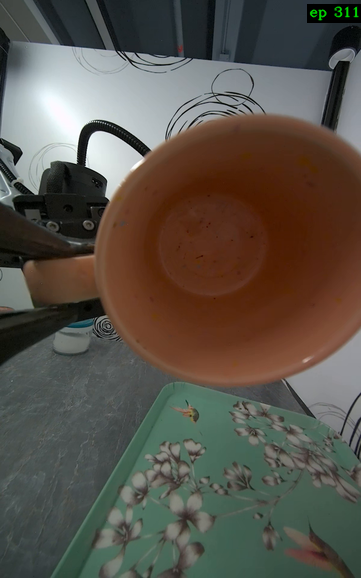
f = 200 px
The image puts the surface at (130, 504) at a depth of 22 centimetres.
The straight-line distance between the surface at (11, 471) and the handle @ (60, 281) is 31 centimetres.
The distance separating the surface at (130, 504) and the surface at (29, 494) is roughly 10 centimetres.
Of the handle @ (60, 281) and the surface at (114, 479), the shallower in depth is the handle @ (60, 281).
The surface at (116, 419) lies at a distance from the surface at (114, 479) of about 11 centimetres.
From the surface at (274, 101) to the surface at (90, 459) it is 96 centimetres.
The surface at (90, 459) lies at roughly 26 centimetres from the camera.
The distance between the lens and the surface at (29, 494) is 22 centimetres.
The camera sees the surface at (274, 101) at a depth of 63 centimetres.
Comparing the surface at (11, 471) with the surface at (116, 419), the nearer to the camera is the surface at (11, 471).
